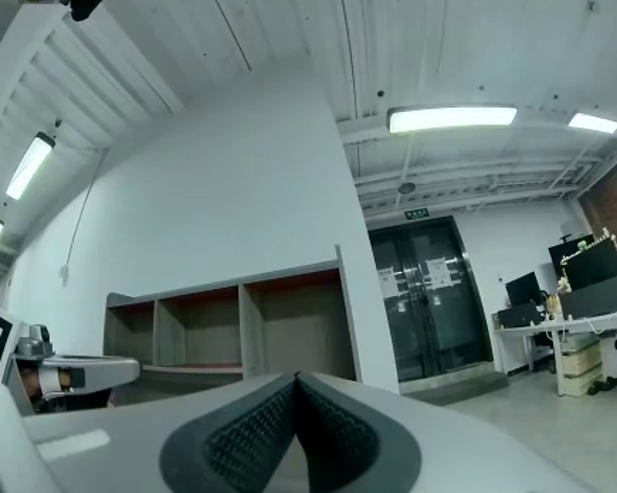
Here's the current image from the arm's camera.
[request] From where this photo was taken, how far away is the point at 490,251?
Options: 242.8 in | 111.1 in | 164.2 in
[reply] 111.1 in
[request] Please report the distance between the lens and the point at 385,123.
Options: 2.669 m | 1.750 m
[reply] 1.750 m
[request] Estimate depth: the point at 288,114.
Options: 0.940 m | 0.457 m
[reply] 0.940 m
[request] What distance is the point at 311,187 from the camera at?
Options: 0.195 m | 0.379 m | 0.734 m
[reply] 0.734 m
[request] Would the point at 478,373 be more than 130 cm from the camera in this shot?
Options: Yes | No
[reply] Yes
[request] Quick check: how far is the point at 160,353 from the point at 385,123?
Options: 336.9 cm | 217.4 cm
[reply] 217.4 cm
